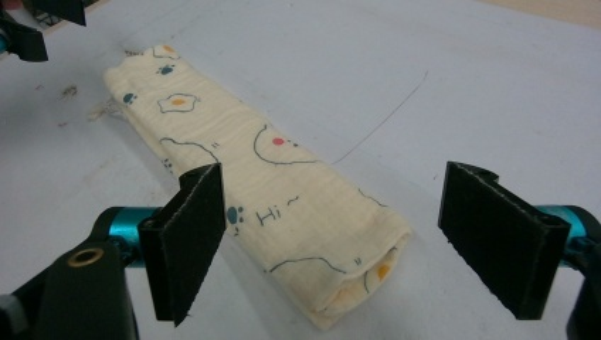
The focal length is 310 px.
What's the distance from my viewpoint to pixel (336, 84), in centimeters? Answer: Around 25.9 centimeters.
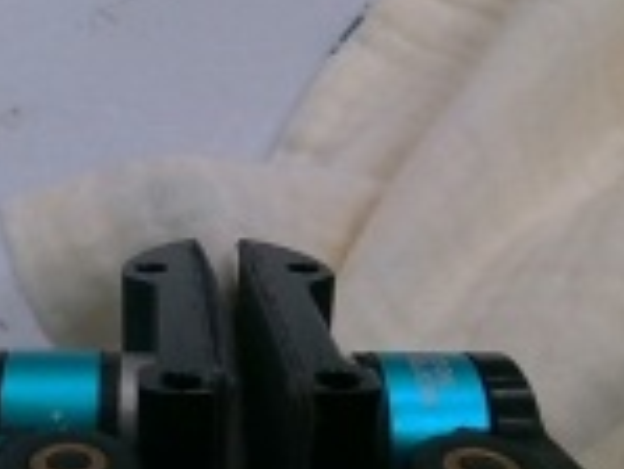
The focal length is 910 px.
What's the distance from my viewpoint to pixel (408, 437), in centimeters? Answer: Around 8.2 centimeters.
